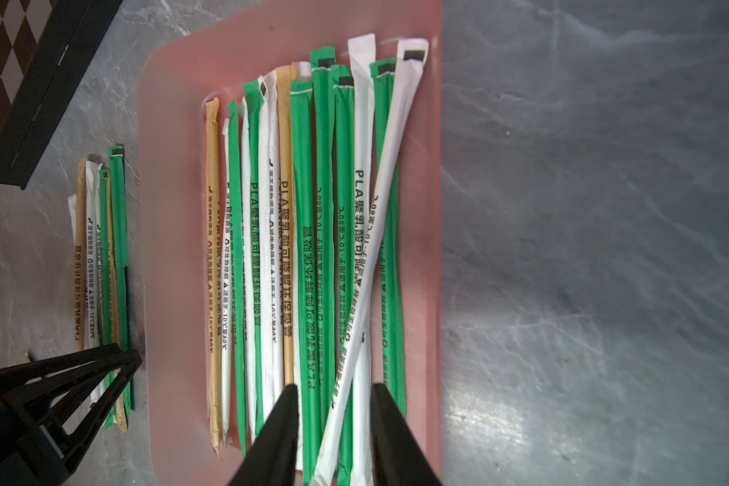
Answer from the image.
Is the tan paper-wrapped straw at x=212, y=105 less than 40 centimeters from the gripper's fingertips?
yes
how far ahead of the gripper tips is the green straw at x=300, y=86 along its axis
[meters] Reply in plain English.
The gripper's remaining advance to be level with the green straw at x=300, y=86 is 0.121 meters.
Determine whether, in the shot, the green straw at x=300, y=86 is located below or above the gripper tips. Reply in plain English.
In the shot, the green straw at x=300, y=86 is above the gripper tips.
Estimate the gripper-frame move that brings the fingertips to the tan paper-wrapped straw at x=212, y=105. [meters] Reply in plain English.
The TCP reaches the tan paper-wrapped straw at x=212, y=105 after a tool-frame translation of 0.092 meters to the left, 0.081 meters up and 0.161 meters forward.
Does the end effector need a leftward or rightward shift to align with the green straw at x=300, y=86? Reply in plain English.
To grasp the green straw at x=300, y=86, the jaws have to slide left.
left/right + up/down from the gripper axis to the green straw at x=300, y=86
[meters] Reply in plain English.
The alignment correction needed for the green straw at x=300, y=86 in the gripper's frame is 0.022 meters to the left and 0.091 meters up.
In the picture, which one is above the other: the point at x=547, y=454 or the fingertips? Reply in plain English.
The fingertips appear above the point at x=547, y=454 in the picture.
